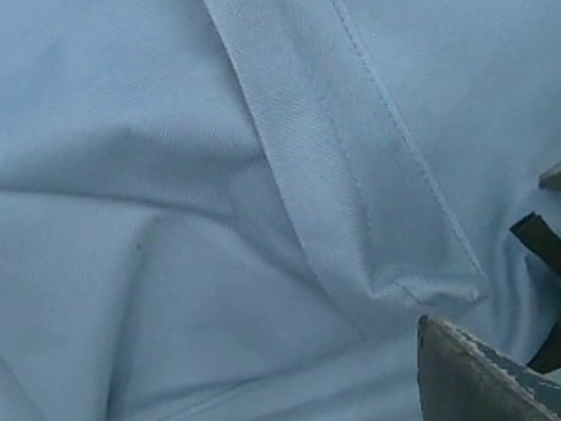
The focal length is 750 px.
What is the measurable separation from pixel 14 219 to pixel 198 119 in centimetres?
7.9

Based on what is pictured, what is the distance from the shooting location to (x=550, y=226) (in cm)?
26.1

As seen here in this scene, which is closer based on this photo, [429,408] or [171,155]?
[429,408]

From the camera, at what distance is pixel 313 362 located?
0.900 ft

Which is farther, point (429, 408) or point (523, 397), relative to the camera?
point (429, 408)

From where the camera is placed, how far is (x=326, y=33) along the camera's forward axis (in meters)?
0.248

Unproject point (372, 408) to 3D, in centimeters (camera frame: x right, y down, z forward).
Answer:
(3.3, 7.2, 27.2)

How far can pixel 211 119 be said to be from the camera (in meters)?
0.224

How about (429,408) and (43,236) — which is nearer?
(429,408)

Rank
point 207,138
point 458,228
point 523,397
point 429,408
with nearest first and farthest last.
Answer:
1. point 523,397
2. point 429,408
3. point 207,138
4. point 458,228

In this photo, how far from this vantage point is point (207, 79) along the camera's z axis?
0.223m

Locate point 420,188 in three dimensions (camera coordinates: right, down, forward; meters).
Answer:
(0.047, -0.007, 0.254)

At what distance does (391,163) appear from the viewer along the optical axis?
246 mm

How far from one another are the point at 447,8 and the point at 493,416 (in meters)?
0.174

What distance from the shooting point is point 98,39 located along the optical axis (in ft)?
0.767

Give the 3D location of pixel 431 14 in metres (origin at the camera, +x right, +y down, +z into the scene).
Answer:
(0.050, -0.065, 0.252)

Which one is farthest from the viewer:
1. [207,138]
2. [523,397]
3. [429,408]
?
[207,138]

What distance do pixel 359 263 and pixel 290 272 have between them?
33 mm

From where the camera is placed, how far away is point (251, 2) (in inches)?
8.55

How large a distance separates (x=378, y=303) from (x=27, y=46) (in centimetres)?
14.0

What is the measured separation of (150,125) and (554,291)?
15.2 centimetres

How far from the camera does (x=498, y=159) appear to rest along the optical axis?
0.856ft

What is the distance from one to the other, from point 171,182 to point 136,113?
27 millimetres
